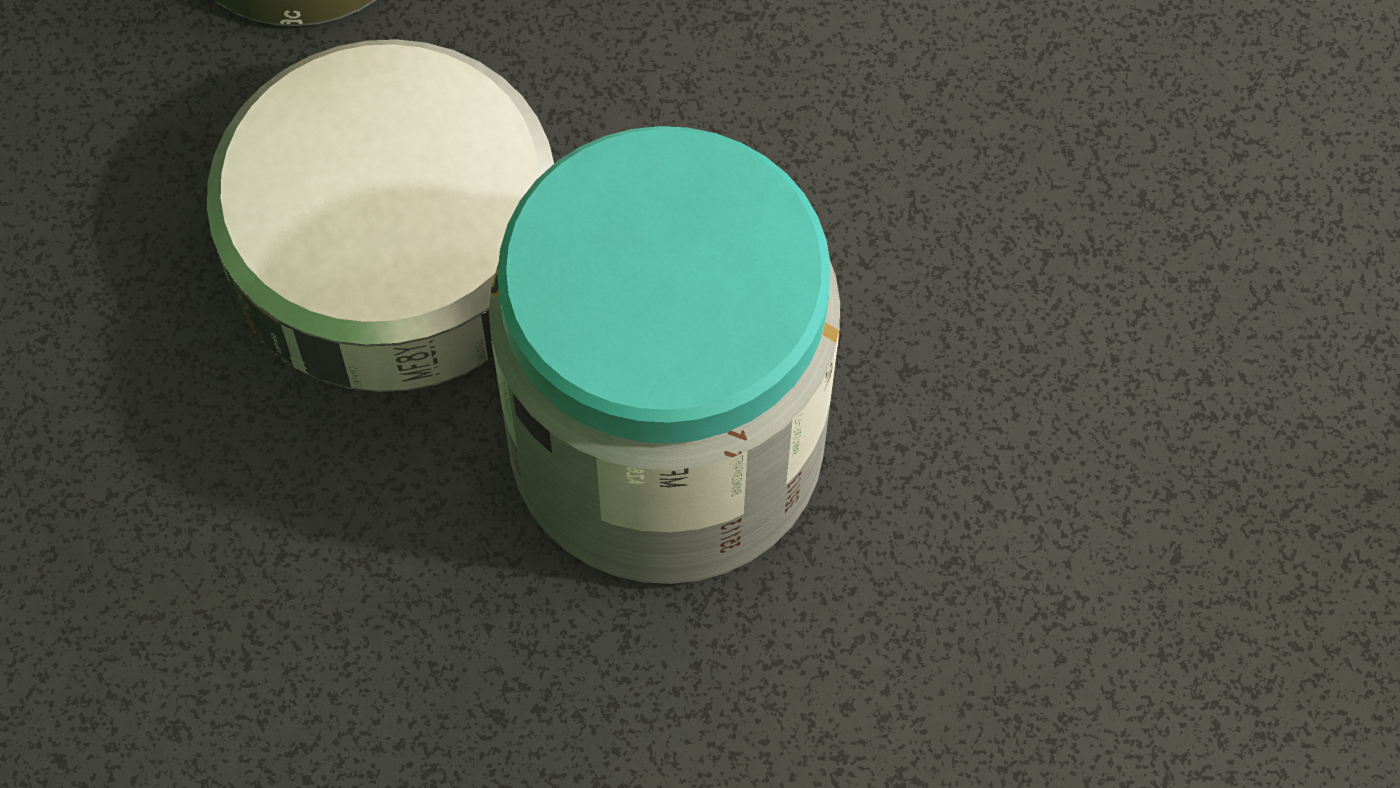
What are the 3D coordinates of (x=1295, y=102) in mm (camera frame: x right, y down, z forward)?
(157, -77, 663)

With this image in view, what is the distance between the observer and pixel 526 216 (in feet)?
1.769

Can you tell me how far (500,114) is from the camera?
620mm

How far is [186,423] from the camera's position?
623 millimetres

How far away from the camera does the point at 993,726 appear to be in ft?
1.942

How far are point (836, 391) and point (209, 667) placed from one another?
0.166 m

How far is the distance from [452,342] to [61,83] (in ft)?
0.462

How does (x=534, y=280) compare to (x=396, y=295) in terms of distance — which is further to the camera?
(x=396, y=295)

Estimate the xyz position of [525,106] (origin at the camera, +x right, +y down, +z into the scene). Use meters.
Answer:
(-0.043, -0.071, 0.624)

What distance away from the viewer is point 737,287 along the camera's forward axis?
53.3 centimetres

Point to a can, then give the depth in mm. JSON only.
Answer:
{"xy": [373, 210], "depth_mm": 608}

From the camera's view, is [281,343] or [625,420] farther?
[281,343]

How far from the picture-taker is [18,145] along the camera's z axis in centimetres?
65.6

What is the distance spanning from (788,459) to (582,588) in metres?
0.073

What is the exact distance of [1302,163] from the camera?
0.656m

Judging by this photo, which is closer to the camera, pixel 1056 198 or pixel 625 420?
pixel 625 420

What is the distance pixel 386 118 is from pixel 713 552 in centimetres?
13.6

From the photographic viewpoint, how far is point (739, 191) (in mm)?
542
